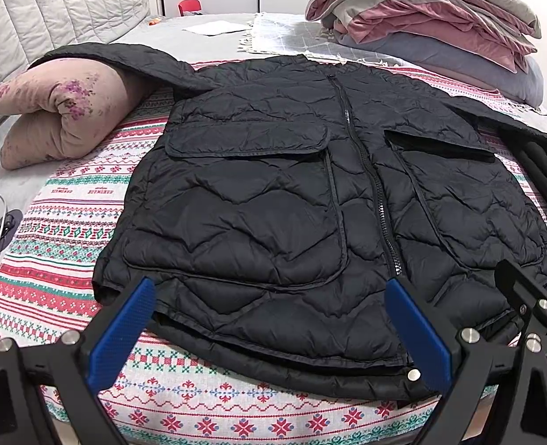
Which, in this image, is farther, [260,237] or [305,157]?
[305,157]

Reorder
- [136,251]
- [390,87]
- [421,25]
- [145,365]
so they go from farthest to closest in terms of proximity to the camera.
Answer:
[421,25] → [390,87] → [136,251] → [145,365]

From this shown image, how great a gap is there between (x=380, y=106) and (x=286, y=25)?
2.621 ft

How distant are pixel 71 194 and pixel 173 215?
7.81 inches

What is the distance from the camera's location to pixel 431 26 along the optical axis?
55.0 cm

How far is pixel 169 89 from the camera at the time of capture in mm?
501

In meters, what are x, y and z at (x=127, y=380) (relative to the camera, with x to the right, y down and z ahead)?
(-0.120, 0.134, 0.177)

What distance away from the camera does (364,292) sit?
21.5 centimetres

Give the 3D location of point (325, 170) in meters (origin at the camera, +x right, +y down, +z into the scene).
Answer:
(0.060, -0.059, 0.305)

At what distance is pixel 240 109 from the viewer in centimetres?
38.8

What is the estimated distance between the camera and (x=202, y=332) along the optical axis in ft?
0.638

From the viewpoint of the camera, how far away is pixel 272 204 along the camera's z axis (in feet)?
0.850

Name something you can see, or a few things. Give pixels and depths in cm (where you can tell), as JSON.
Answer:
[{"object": "padded headboard", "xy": [13, 11]}, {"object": "pink floral pillow", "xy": [59, 113]}, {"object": "black quilted jacket", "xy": [314, 206], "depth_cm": 26.9}, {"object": "patterned blanket", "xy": [67, 234], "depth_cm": 26.7}]

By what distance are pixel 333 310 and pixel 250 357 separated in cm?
7.4

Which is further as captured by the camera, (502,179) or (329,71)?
(329,71)

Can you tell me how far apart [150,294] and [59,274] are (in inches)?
8.94

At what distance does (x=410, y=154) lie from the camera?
1.127 ft

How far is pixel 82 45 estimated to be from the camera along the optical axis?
1.082 ft
